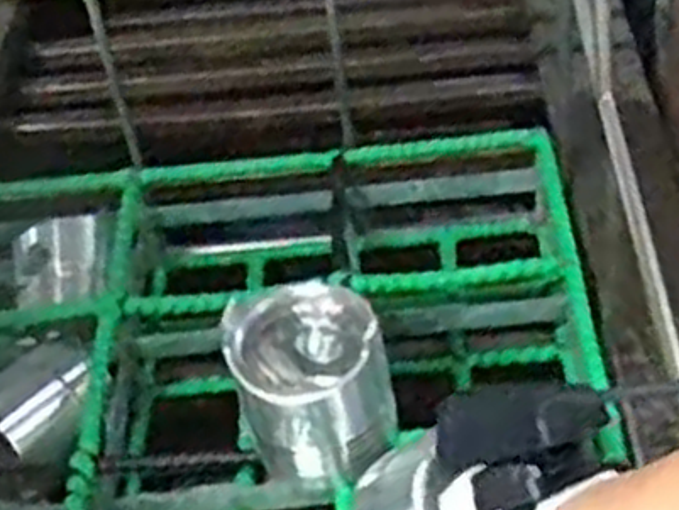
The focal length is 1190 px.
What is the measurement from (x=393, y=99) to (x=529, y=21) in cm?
16.7

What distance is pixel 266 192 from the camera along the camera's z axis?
35.68 inches

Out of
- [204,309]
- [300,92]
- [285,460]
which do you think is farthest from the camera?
[300,92]

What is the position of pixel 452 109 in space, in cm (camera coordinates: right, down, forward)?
(10.2, -13.1, 106.1)

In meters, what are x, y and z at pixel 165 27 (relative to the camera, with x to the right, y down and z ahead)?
(-0.175, -0.227, 1.189)

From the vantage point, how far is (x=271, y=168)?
2.940 feet

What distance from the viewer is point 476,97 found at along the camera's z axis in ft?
3.460

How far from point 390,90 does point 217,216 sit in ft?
0.798

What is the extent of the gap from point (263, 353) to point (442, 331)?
0.621 ft

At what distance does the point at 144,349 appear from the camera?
0.837 metres

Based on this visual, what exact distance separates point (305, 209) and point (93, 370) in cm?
20.8

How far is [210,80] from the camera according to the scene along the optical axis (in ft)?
3.689

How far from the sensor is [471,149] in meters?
0.873

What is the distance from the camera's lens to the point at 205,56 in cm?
114.6

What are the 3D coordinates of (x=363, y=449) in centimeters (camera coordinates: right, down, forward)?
(1.4, 11.1, 69.1)

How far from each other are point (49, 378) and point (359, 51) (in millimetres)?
478

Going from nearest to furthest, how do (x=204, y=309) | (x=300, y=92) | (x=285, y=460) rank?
(x=285, y=460) → (x=204, y=309) → (x=300, y=92)

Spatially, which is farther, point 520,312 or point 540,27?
point 540,27

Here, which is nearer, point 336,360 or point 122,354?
point 336,360

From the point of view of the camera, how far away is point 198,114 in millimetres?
1091

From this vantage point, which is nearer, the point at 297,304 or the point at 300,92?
the point at 297,304

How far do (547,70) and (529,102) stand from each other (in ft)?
0.108

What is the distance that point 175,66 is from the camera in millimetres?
1138
